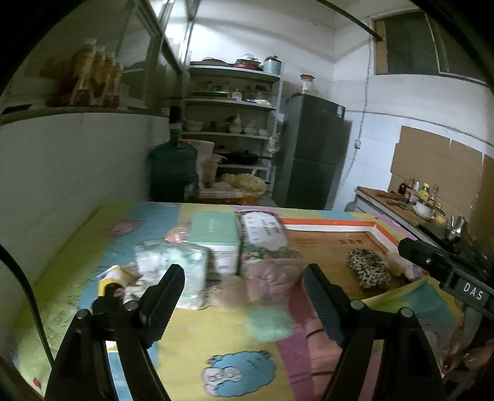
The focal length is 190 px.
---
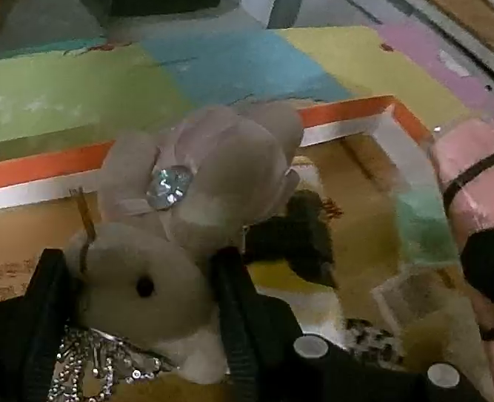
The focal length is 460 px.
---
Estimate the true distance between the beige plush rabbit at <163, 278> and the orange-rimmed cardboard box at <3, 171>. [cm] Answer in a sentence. Taking depth into account, the beige plush rabbit at <163, 278> and the orange-rimmed cardboard box at <3, 171> are 11.0 centimeters apart.
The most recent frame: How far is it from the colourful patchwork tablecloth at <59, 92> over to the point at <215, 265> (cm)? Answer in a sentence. Taking depth into account, the colourful patchwork tablecloth at <59, 92> and the point at <215, 265> are 20.1 centimeters apart.
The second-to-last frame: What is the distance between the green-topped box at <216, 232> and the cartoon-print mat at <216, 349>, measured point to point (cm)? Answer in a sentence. The 3D distance between the green-topped box at <216, 232> and the cartoon-print mat at <216, 349> comes to 15.2 centimeters.
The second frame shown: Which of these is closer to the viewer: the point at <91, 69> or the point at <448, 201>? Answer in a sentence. Of the two, the point at <91, 69> and the point at <448, 201>, the one nearest the camera is the point at <448, 201>.
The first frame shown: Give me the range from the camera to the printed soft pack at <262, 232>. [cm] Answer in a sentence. The printed soft pack at <262, 232> sits 28.4 centimeters from the camera.
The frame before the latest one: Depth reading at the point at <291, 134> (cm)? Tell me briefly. The depth at the point at <291, 134> is 189.5 centimeters.
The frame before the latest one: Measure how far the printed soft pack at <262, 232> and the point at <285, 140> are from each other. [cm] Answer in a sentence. The printed soft pack at <262, 232> and the point at <285, 140> are 204.0 centimeters apart.
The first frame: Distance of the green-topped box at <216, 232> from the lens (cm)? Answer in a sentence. The green-topped box at <216, 232> lies at roughly 25.7 centimeters from the camera.
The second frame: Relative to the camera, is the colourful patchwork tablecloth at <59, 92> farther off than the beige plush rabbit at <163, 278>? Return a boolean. True
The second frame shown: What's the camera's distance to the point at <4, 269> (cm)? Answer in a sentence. Measured from the camera, the point at <4, 269> is 17.3 centimeters away.
